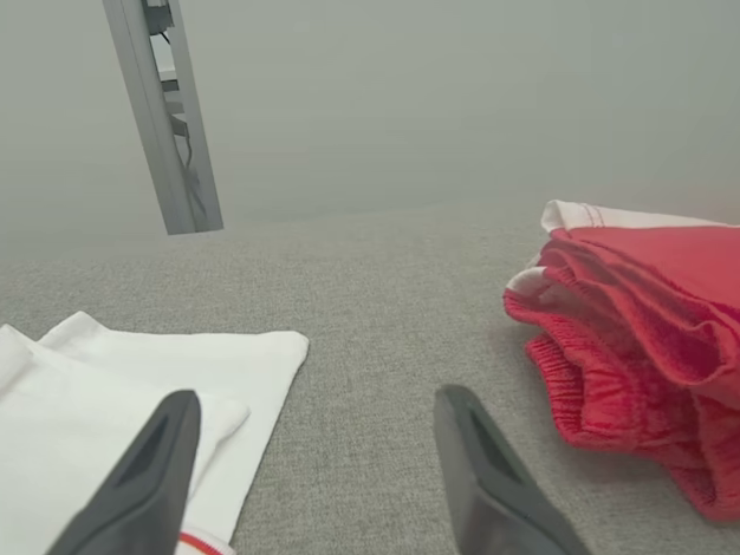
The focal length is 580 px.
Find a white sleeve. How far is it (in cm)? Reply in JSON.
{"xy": [85, 425], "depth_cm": 21.9}
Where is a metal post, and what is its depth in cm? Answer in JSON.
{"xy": [143, 58], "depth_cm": 60.0}
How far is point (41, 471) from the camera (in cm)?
19.6
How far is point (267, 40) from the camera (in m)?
0.591
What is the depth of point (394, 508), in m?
0.188
